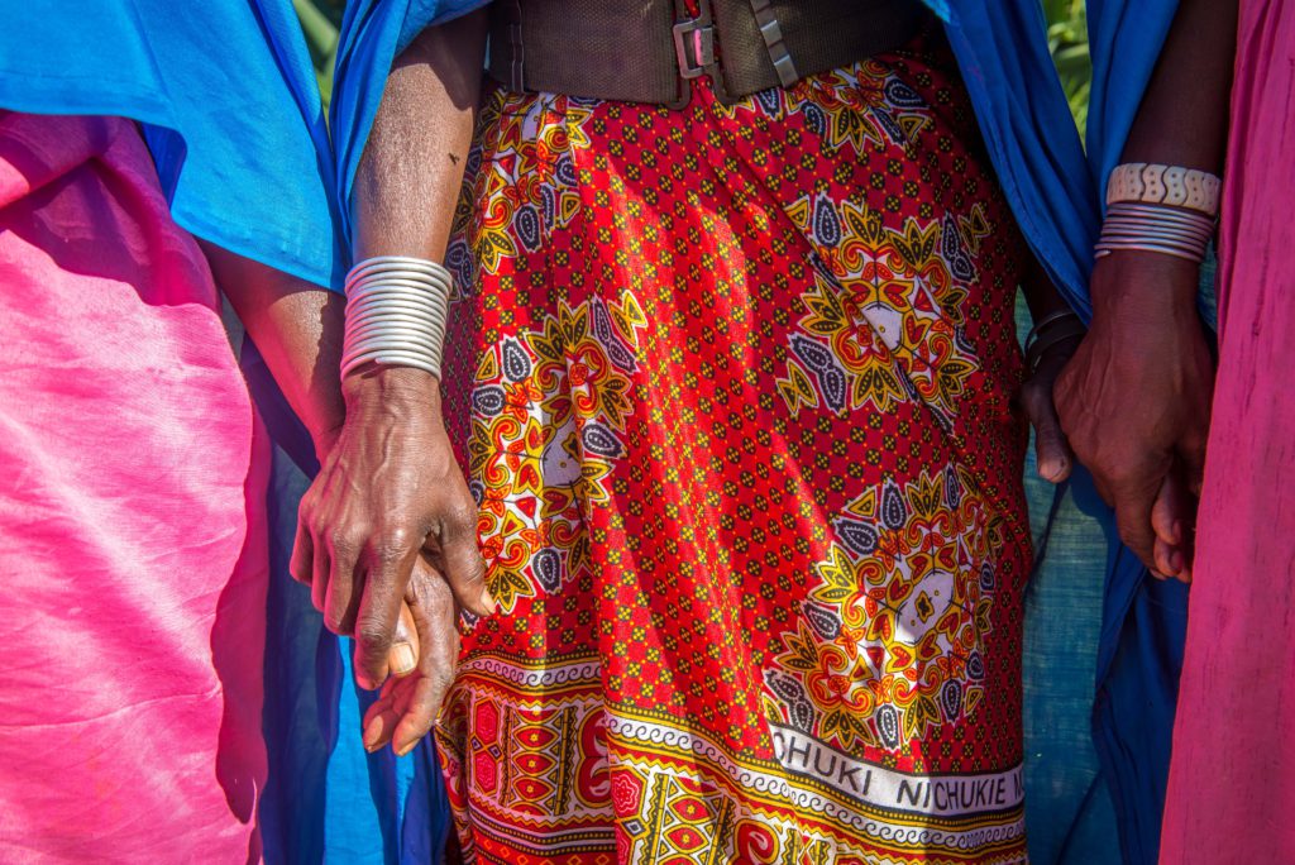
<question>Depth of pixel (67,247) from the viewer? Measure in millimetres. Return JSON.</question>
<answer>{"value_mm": 1140}</answer>
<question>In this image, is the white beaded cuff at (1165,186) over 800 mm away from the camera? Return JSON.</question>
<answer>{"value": true}</answer>
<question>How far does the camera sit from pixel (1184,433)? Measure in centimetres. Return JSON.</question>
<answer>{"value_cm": 114.2}</answer>
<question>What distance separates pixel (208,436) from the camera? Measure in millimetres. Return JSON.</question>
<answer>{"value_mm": 1193}</answer>
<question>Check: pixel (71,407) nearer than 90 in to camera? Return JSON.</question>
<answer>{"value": true}</answer>
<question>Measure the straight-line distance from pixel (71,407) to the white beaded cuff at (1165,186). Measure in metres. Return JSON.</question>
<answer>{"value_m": 0.674}</answer>
